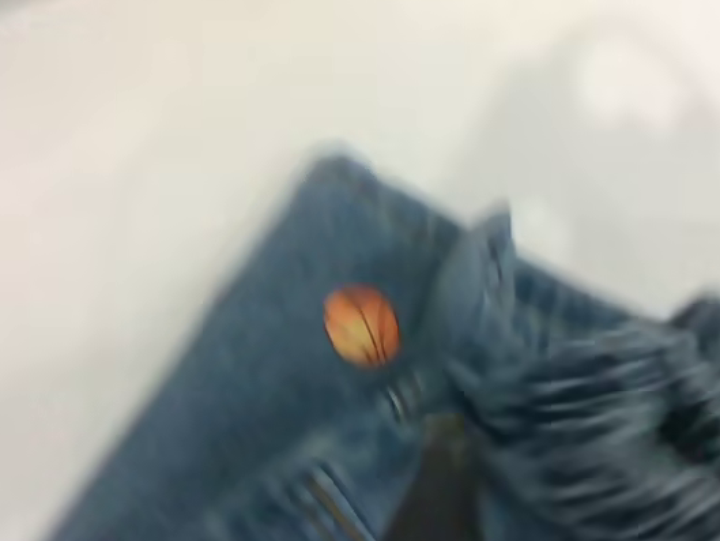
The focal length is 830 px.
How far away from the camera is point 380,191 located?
1.166ft

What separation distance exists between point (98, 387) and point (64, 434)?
0.75 inches

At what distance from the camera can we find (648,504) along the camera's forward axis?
29.0 cm

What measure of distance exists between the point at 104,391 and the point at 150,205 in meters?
0.076

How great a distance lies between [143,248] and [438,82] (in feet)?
0.516

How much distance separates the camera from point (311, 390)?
0.311 meters

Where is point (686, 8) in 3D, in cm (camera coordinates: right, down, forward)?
(17.4, -13.9, 44.6)

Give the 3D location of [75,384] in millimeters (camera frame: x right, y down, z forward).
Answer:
(-100, 40, 297)

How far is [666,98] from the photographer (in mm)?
417

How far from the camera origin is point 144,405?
0.983 ft

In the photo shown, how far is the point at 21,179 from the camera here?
0.322 meters

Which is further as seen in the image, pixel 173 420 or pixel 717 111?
pixel 717 111

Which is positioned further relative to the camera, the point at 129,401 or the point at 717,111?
the point at 717,111

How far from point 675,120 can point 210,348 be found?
0.839ft

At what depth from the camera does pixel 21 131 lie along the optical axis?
329 mm

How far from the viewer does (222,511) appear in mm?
285

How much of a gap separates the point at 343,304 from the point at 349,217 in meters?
0.040

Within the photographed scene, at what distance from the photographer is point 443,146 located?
37.4 cm

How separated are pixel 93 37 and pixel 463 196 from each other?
0.552 feet

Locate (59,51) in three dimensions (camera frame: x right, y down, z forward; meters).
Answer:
(-0.122, -0.089, 0.348)
